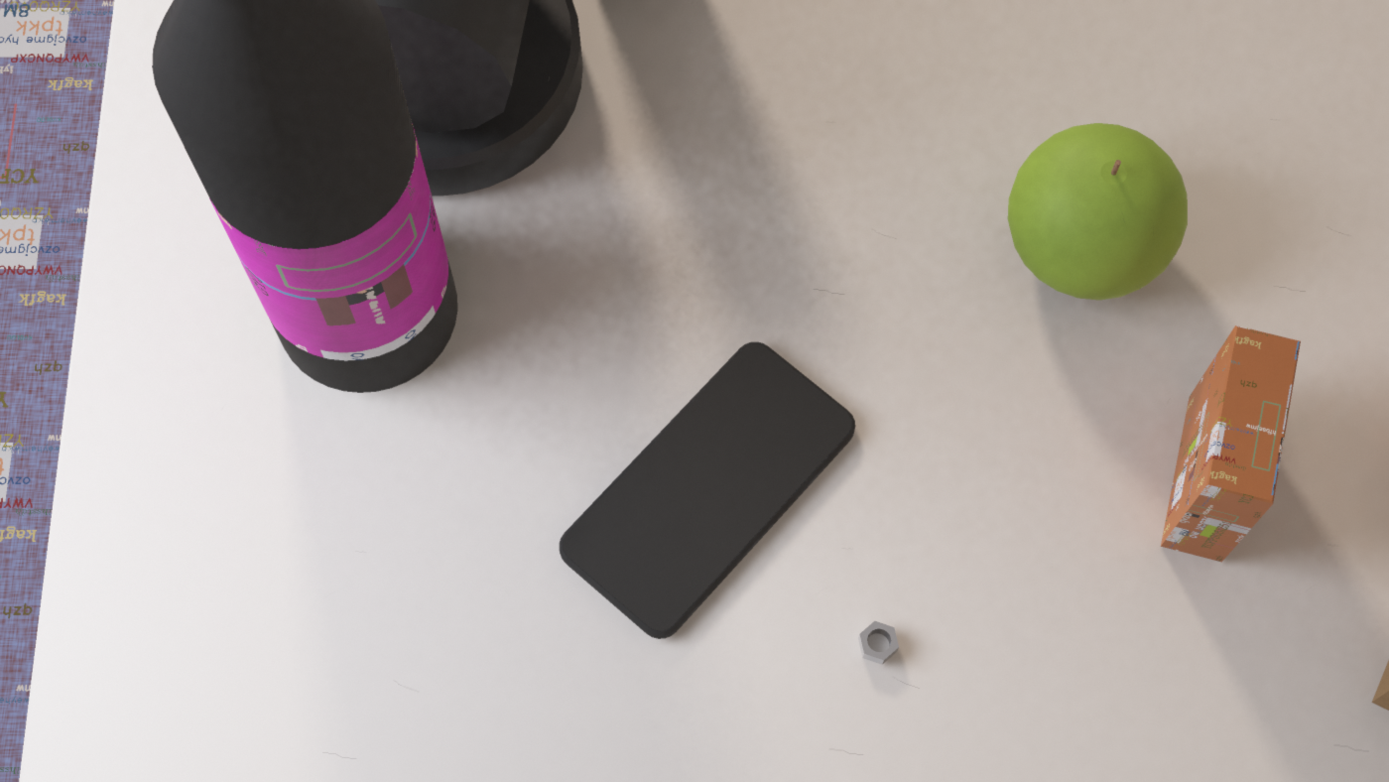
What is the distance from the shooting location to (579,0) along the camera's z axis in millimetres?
1002

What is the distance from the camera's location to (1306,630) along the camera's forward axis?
0.88m

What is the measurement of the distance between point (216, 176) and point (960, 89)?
0.41m

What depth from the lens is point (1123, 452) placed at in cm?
91.0

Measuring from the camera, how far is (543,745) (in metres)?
0.86

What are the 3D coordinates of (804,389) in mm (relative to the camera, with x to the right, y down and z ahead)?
(52, -1, 912)

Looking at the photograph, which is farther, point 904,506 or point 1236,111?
point 1236,111

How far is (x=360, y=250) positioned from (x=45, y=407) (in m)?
1.10

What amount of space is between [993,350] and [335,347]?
12.24 inches

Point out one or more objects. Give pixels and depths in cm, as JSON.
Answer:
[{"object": "nut", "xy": [884, 631], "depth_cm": 87.0}]

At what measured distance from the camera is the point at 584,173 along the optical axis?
0.96m

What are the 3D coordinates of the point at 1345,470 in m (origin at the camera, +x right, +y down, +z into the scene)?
(0.306, 0.037, 0.906)

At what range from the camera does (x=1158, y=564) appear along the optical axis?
0.89 m

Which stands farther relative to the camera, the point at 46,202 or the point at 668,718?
the point at 46,202

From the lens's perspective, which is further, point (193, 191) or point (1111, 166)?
point (193, 191)

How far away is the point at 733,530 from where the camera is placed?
88.6 centimetres

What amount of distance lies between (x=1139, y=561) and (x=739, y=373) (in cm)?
20.5

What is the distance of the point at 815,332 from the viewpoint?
0.93 meters
